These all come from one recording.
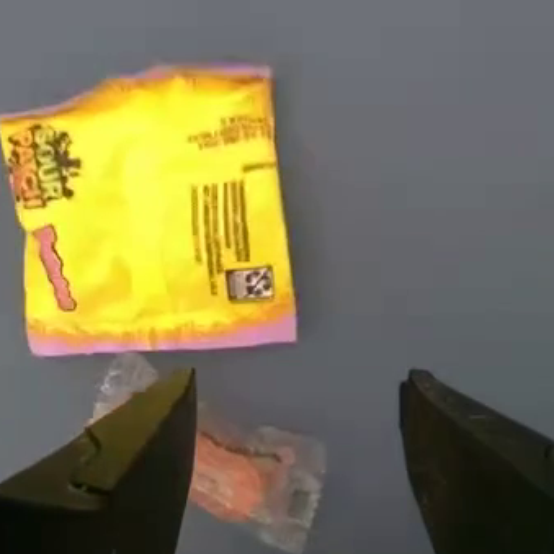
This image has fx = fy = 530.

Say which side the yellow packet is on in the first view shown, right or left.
left
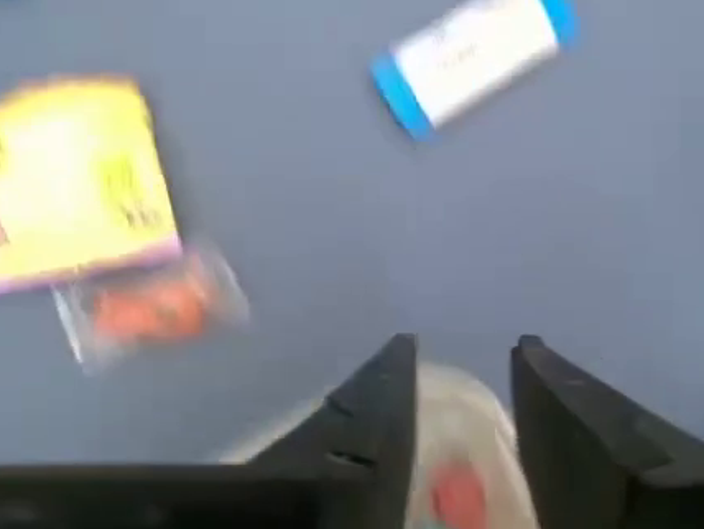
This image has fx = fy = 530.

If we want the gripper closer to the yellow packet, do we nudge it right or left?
left
